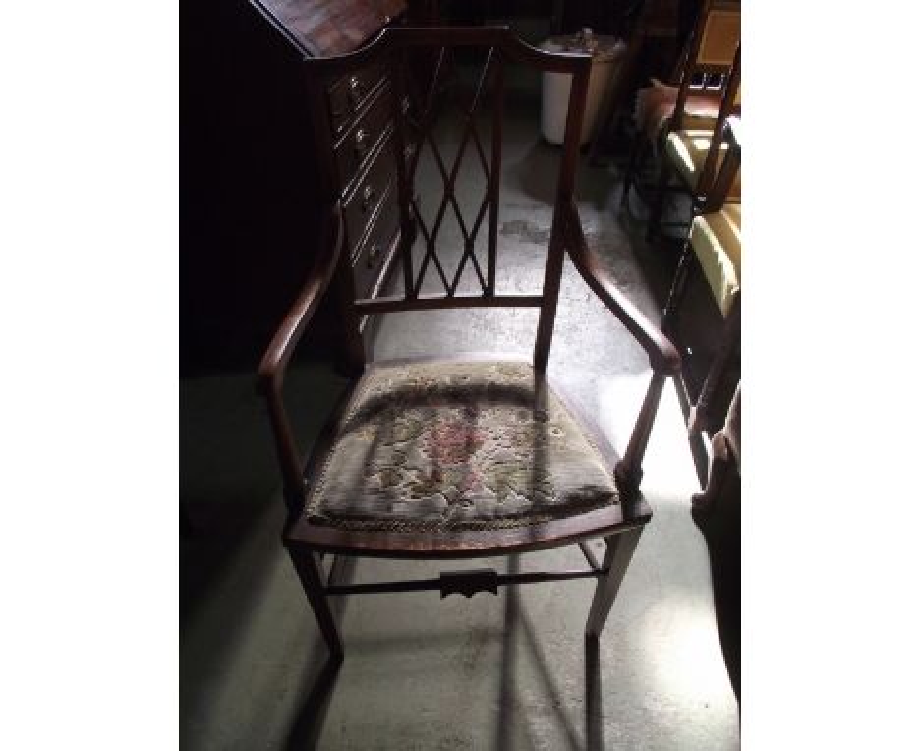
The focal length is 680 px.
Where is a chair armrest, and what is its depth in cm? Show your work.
Position in the image: (289, 345)
Endpoints: (289, 510), (337, 203)
Span in pixels = sqrt((337 - 289)**2 + (510 - 203)**2) = 311 px
Actual span ~ 40.9 cm
Distance = focal length * actual span / span in pixels = 680 * 40.9 / 311 = 89.4 cm
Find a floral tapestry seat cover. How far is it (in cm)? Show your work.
Position in the image: (457, 453)
Endpoints: (327, 461), (594, 449)
Span in pixels = sqrt((594 - 327)**2 + (461 - 449)**2) = 267 px
Actual span ~ 38.9 cm
Distance = focal length * actual span / span in pixels = 680 * 38.9 / 267 = 99.1 cm
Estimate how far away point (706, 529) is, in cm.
137.8
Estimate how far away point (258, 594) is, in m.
1.266
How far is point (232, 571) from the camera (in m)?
1.306
